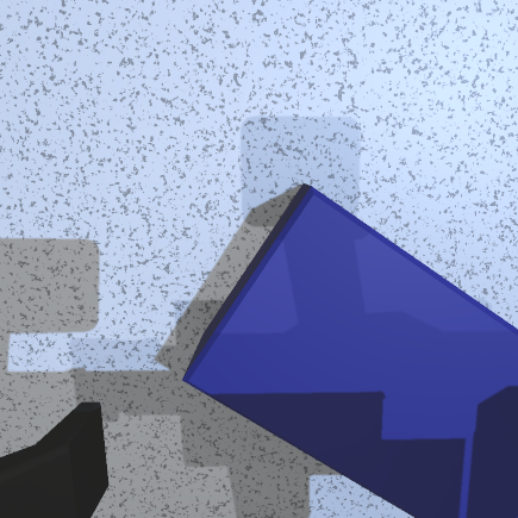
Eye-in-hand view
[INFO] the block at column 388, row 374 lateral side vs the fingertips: right
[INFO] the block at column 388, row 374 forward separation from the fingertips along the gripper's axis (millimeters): 12
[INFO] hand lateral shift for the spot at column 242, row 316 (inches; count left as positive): 0.7
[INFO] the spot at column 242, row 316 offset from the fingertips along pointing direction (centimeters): 1.1
